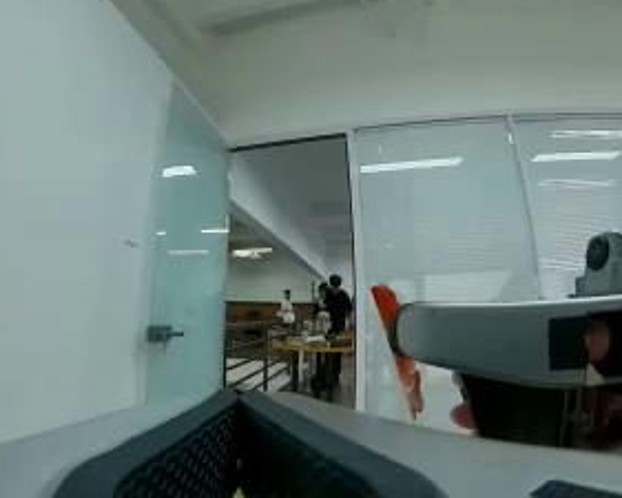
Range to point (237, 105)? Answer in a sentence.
Point (237, 105) sits 2.4 m from the camera.

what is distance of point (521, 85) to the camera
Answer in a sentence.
From the lens, point (521, 85) is about 2.1 m away.

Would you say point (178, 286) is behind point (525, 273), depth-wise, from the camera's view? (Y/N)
N

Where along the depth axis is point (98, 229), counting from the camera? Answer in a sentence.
Judging by eye, point (98, 229) is 1.1 m from the camera.

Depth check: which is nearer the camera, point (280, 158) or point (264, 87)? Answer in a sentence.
Between point (280, 158) and point (264, 87), the one that comes first in depth is point (264, 87).

